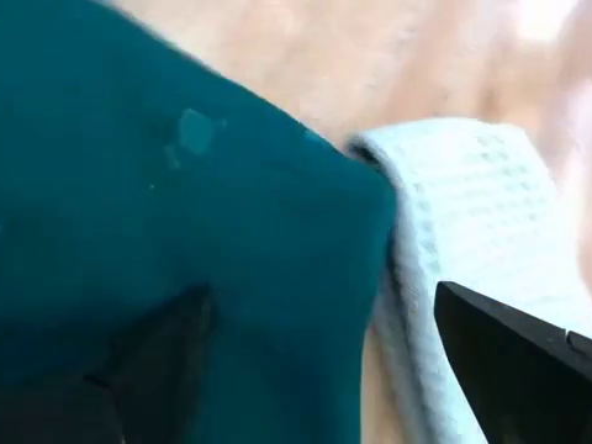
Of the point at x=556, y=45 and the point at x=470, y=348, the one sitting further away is the point at x=556, y=45.
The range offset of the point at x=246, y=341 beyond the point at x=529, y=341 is 3.2 centimeters.
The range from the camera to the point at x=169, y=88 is 10.7 centimeters.
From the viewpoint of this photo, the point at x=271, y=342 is 10.7 centimeters away.
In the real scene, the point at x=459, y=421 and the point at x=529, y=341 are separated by 6.5 centimeters, point to point.
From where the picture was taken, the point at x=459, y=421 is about 12.2 centimeters away.
